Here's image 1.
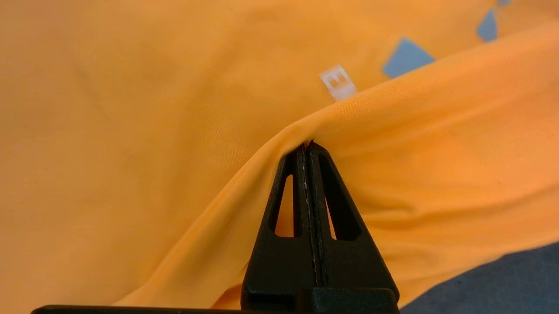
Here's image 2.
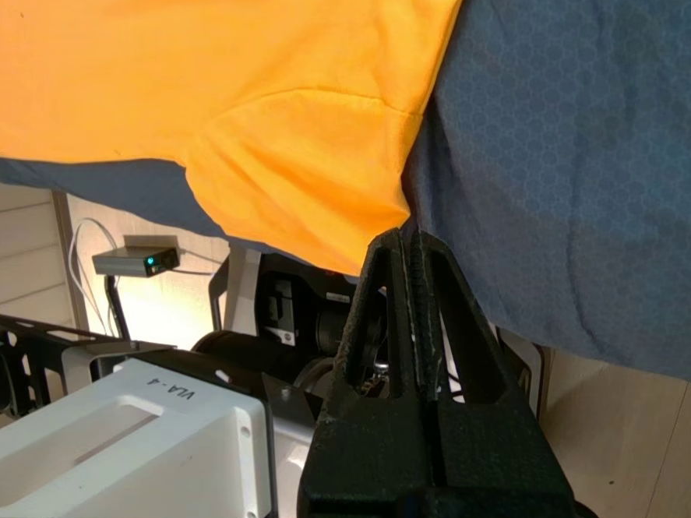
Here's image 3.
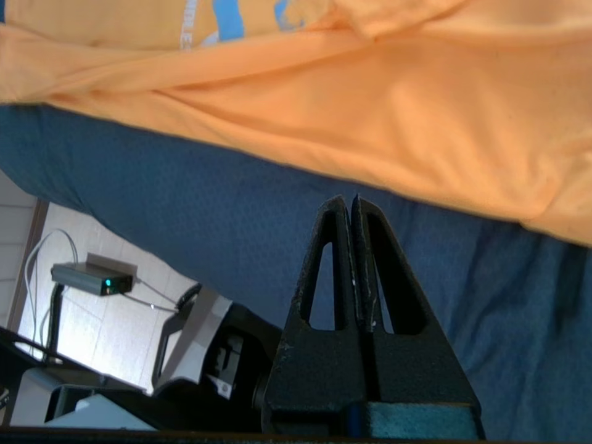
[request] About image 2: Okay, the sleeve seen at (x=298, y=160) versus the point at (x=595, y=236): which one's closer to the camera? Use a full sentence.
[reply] Measured from the camera, the closer of the sleeve seen at (x=298, y=160) and the point at (x=595, y=236) is the point at (x=595, y=236).
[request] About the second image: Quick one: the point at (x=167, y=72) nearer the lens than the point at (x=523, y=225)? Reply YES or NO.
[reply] NO
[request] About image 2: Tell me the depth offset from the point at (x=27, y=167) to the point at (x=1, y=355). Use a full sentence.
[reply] Relative to the camera, the point at (x=1, y=355) is deeper than the point at (x=27, y=167) by 12.6 cm.
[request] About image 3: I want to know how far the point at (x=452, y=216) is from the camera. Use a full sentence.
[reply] The camera sees the point at (x=452, y=216) at a depth of 22.9 cm.
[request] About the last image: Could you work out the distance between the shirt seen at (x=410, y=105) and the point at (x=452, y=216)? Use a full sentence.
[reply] The shirt seen at (x=410, y=105) and the point at (x=452, y=216) sit about 7.3 cm from each other.
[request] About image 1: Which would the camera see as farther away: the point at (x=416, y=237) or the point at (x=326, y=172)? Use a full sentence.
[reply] Given the point at (x=416, y=237) and the point at (x=326, y=172), the farther one from the lens is the point at (x=416, y=237).
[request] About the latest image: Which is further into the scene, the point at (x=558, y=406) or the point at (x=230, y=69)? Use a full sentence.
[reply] From the camera's viewpoint, the farther of the point at (x=558, y=406) and the point at (x=230, y=69) is the point at (x=230, y=69).
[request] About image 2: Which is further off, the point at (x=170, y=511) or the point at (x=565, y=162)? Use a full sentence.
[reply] Looking at the point at (x=170, y=511) and the point at (x=565, y=162), the one further back is the point at (x=170, y=511).
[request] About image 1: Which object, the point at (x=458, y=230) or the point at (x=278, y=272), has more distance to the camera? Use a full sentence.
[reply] Measured from the camera, the farther of the point at (x=458, y=230) and the point at (x=278, y=272) is the point at (x=458, y=230).
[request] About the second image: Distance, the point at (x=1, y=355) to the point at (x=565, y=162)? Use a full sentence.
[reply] Measured in 3D, the distance from the point at (x=1, y=355) to the point at (x=565, y=162) is 70.1 cm.
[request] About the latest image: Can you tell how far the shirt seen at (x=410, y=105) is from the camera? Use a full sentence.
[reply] The depth at the shirt seen at (x=410, y=105) is 24.1 cm.
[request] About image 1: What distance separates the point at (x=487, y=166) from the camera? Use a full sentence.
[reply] Looking through the camera, the point at (x=487, y=166) is about 14.8 cm away.
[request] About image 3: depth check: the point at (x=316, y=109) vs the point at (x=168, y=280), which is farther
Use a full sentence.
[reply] Of the point at (x=316, y=109) and the point at (x=168, y=280), the one farther from the camera is the point at (x=168, y=280).
